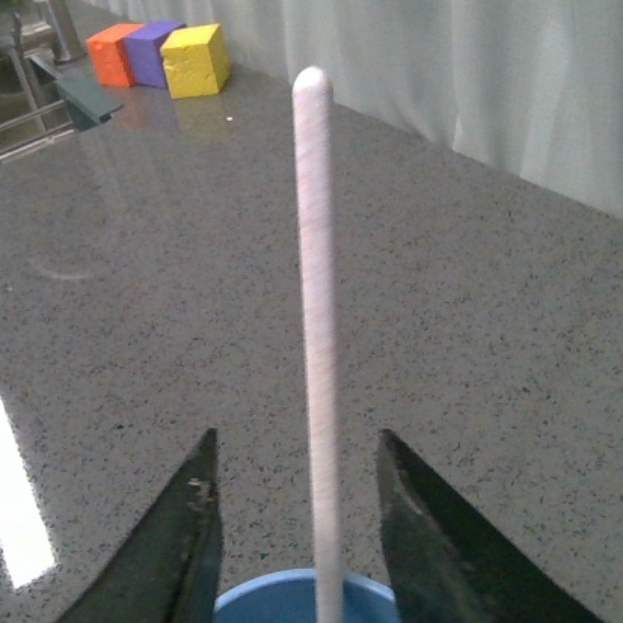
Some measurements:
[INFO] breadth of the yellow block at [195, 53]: 0.076 m.
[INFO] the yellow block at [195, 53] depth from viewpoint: 0.693 m.
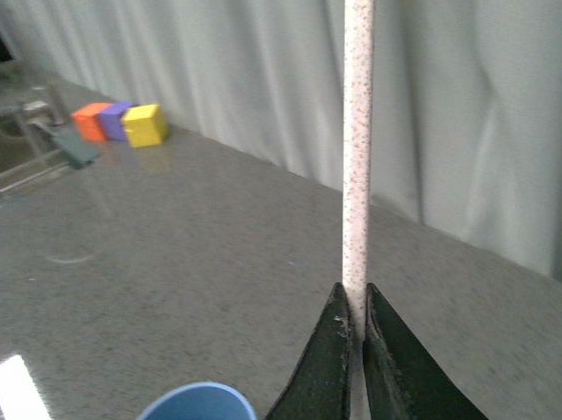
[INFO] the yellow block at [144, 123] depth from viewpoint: 0.787 m.
